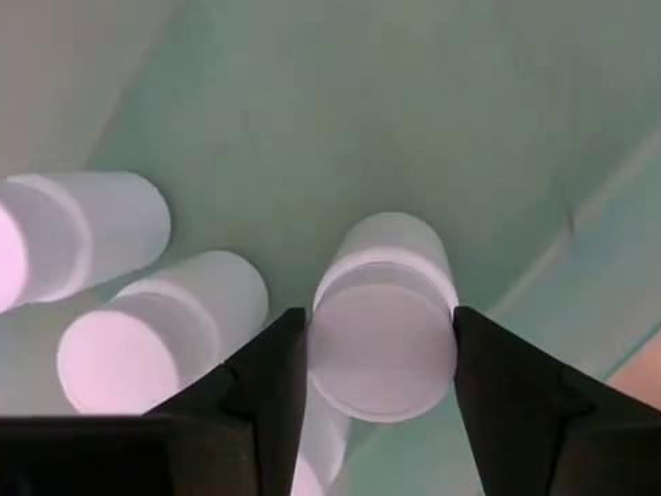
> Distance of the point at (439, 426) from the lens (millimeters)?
It's about 176 millimeters away.
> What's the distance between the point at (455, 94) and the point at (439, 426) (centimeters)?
Around 12.7 centimeters, point to point.
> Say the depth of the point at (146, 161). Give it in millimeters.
Somewhere near 179 millimeters.
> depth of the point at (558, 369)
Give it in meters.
The point at (558, 369) sits about 0.071 meters away.
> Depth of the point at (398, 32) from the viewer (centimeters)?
I'd say 15.4 centimeters.
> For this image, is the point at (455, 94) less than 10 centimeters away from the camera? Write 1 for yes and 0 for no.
0
